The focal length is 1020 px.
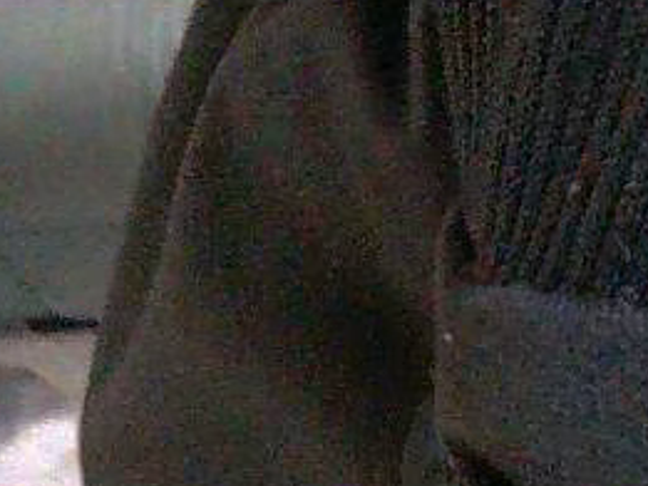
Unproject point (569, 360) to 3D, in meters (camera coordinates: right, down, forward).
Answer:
(0.014, 0.007, 0.056)

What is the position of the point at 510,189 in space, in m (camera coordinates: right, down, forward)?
(0.011, -0.003, 0.061)

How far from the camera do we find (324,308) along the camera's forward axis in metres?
0.111

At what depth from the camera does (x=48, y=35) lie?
0.922 meters

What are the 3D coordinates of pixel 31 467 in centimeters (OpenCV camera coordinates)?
(-29.9, 23.5, 109.0)

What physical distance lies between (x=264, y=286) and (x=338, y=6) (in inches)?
1.31

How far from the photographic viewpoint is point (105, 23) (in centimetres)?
92.0

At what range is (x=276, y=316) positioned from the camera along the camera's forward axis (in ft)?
0.382

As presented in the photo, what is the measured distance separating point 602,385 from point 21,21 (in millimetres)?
931

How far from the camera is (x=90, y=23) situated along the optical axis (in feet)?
3.023

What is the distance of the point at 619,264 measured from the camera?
5.8cm

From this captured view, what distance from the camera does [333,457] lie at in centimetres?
11.0

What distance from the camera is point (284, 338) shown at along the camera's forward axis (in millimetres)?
116

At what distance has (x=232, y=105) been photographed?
0.117 meters

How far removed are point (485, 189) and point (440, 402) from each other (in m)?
0.014
